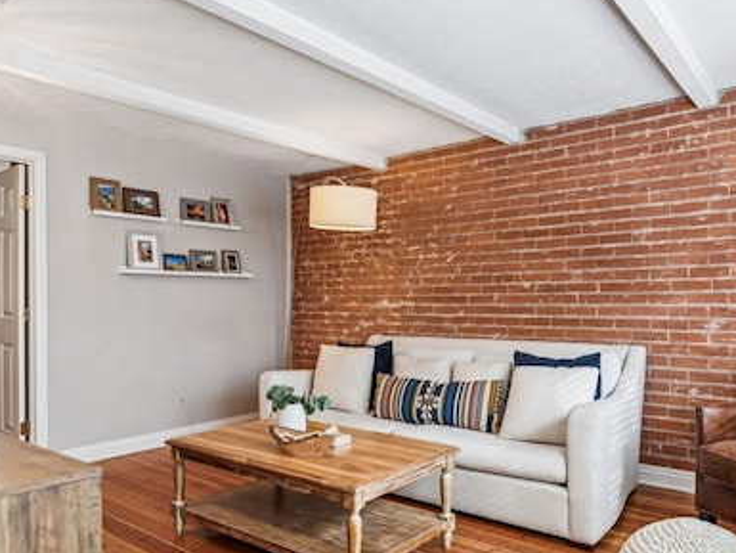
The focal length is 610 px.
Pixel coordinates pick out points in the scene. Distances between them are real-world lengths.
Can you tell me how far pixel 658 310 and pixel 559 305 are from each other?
0.62 meters

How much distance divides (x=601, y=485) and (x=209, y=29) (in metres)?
2.66

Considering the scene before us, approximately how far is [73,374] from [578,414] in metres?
3.35

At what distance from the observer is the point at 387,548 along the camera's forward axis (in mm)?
2357

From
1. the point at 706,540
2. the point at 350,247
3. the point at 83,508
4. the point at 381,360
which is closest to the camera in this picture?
the point at 83,508

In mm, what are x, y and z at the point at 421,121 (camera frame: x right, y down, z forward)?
(357, -1006, 4049)

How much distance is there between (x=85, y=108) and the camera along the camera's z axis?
12.6 feet

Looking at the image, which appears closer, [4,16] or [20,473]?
[20,473]

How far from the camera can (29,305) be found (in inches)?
160

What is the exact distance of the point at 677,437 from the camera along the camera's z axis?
11.2 feet

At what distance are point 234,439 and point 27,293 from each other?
6.96ft

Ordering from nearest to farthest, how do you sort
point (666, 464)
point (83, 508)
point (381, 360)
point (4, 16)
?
point (83, 508) < point (4, 16) < point (666, 464) < point (381, 360)

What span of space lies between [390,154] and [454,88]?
1475 mm

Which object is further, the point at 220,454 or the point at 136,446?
the point at 136,446

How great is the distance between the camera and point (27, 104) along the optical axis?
377 centimetres

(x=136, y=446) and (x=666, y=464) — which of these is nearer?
(x=666, y=464)

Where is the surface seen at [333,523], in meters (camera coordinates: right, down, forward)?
(-0.15, 1.09, 2.60)

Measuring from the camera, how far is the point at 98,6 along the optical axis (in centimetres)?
256

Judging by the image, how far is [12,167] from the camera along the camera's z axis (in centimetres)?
419

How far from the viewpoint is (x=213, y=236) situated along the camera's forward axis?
5.14m

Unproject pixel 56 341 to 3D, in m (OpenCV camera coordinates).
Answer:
(-2.09, 0.45, 4.13)

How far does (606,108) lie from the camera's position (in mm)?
3708

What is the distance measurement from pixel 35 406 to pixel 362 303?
8.12 feet
